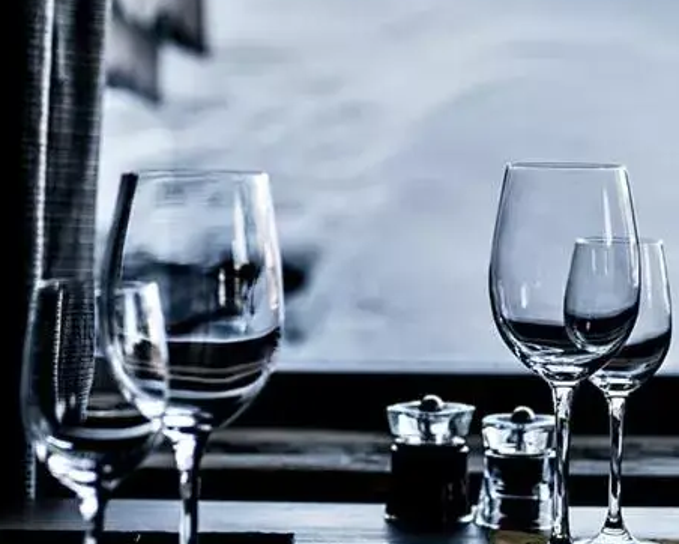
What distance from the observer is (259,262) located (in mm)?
880

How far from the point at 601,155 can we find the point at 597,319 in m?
1.00

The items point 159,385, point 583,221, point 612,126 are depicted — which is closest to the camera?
point 159,385

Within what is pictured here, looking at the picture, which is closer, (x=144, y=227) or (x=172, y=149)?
(x=144, y=227)

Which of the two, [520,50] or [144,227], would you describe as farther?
[520,50]

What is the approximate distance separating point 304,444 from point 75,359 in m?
1.08

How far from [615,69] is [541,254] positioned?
102cm

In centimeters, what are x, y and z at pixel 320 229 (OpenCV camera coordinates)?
(-2, -5, 209)

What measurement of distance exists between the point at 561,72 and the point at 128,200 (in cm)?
126

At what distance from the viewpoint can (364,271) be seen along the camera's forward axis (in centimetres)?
209

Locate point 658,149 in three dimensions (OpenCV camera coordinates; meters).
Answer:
(0.38, -0.15, 2.03)

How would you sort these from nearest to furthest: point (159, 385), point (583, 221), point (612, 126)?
point (159, 385) → point (583, 221) → point (612, 126)

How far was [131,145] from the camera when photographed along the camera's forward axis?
2.08 m

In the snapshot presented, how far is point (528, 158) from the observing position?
206 cm

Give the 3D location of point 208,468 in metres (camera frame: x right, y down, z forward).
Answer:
(-0.14, 0.20, 1.77)

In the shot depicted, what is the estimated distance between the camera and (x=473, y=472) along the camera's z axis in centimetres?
168

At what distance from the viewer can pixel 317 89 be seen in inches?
82.3

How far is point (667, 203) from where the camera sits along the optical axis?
2028mm

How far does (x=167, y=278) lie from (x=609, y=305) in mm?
324

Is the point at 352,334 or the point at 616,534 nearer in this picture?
the point at 616,534

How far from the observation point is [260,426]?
2024 mm

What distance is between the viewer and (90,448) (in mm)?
829

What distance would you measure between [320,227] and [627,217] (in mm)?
1033
